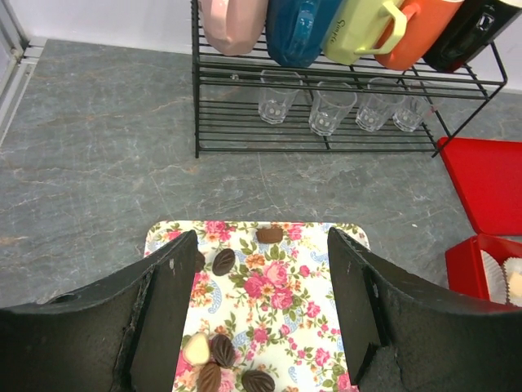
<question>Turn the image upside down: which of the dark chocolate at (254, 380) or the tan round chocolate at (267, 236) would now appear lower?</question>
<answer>the tan round chocolate</answer>
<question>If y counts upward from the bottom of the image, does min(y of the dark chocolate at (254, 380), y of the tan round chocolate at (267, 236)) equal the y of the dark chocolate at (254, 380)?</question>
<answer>yes</answer>
